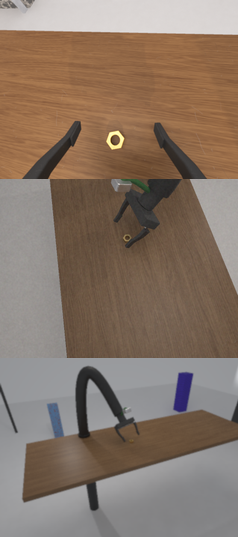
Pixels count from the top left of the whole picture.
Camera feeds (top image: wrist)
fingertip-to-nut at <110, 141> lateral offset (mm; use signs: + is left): 12
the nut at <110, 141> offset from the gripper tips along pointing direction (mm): 8
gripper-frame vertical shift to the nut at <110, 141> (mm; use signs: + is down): 38
